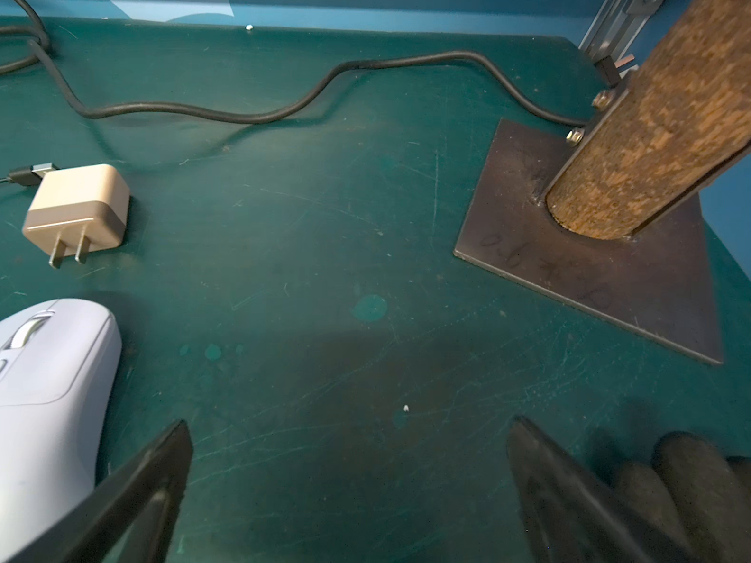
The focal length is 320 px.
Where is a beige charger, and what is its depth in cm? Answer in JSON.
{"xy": [77, 211], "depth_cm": 18.1}
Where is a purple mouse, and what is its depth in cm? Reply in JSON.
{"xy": [11, 413], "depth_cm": 12.3}
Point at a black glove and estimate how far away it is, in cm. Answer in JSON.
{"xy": [699, 486], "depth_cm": 13.0}
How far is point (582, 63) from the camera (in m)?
0.346
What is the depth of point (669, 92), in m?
0.143
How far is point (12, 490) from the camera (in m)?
0.113
